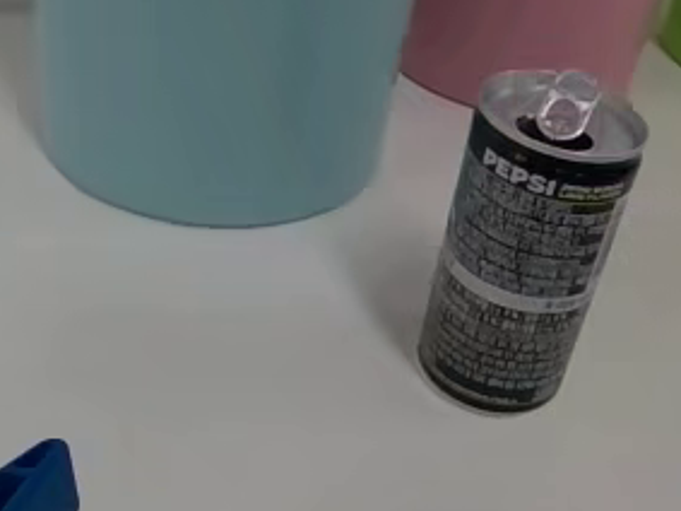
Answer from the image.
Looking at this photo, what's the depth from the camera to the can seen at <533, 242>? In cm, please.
About 28.0 cm from the camera.

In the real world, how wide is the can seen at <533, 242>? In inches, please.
It measures about 2.0 in.

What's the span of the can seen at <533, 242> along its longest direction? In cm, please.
11.5 cm.

